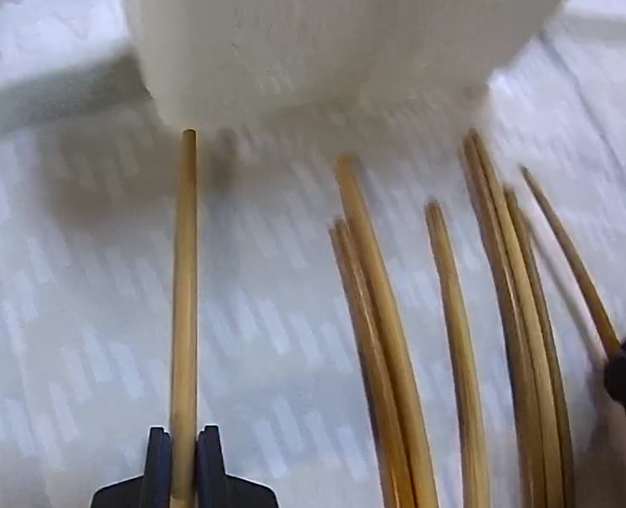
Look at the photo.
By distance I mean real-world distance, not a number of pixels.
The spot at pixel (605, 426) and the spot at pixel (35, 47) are 249 mm apart.
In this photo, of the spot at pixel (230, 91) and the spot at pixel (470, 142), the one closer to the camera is the spot at pixel (230, 91).
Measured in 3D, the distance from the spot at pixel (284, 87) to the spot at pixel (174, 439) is 106 mm.
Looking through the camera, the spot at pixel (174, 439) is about 119 mm away.
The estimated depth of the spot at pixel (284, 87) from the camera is 150 mm.
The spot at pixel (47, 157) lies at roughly 141 mm from the camera.
